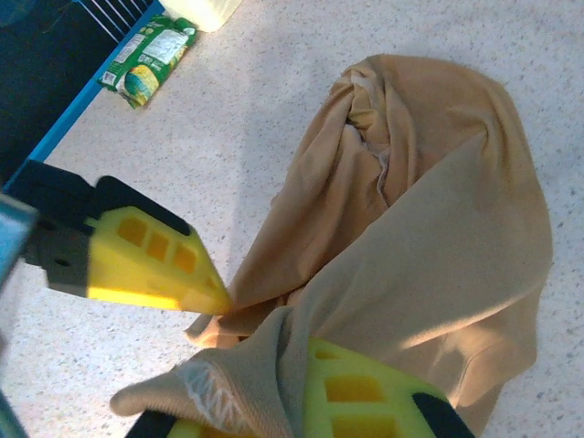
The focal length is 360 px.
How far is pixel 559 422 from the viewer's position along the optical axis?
24.4 cm

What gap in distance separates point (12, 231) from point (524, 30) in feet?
1.535

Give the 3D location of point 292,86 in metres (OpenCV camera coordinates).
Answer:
(0.000, -0.168, 0.456)

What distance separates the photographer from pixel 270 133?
0.438 metres

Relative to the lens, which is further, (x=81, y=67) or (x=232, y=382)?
(x=81, y=67)

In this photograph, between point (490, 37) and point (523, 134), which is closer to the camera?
point (523, 134)

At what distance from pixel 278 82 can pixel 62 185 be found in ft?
1.279

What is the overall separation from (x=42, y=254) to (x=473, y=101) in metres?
0.358

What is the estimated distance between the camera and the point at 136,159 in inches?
19.87

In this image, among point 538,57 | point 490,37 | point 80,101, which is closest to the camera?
point 538,57

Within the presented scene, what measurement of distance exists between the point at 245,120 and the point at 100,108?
289mm

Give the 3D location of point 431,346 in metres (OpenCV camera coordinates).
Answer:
(0.097, 0.089, 0.247)

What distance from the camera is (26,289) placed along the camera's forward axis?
47.8 centimetres

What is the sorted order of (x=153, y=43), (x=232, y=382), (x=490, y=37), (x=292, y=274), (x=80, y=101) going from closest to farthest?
(x=232, y=382) → (x=292, y=274) → (x=490, y=37) → (x=153, y=43) → (x=80, y=101)

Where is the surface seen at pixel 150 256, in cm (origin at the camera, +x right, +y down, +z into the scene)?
(-5.3, 1.4, 13.3)

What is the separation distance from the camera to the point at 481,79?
342mm

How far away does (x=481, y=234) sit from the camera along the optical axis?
26.9 centimetres

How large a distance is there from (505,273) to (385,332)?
10.7 cm

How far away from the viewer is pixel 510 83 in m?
0.355

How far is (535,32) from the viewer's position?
36.8 cm

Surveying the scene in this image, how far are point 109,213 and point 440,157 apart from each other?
0.943ft

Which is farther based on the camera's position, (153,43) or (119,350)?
(153,43)

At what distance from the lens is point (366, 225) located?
31.3 cm
